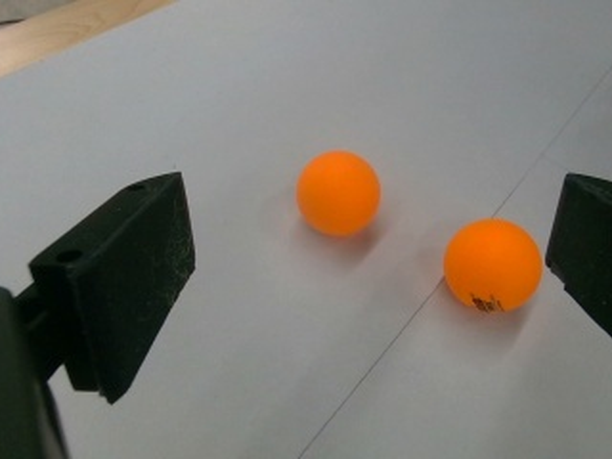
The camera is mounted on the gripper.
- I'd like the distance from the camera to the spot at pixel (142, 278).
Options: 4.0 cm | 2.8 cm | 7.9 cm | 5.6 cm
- 7.9 cm
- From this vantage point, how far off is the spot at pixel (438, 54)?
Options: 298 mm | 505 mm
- 298 mm
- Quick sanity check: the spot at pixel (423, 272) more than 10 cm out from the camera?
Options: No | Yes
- Yes
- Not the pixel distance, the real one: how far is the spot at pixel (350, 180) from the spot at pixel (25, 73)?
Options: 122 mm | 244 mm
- 244 mm
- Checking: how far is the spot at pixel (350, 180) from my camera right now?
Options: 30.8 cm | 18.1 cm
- 18.1 cm
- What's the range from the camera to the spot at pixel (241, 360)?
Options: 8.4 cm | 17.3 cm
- 17.3 cm
